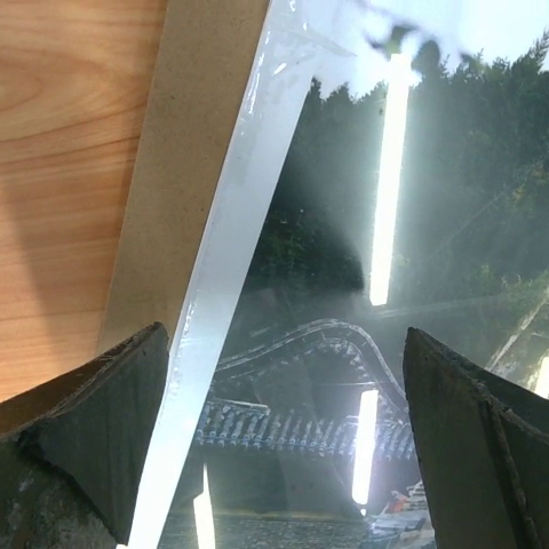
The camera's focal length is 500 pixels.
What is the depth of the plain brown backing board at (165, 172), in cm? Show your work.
Physical size: about 2.3 cm
Endpoints: (135, 166), (217, 183)
Size in the image = sqrt((217 - 135)^2 + (183 - 166)^2) = 84 px
Depth = focal length * physical size / size in the image = 500 * 2.3 / 84 = 13.7 cm
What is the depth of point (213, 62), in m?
0.13
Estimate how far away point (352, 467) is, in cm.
20.5
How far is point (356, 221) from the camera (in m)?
0.15
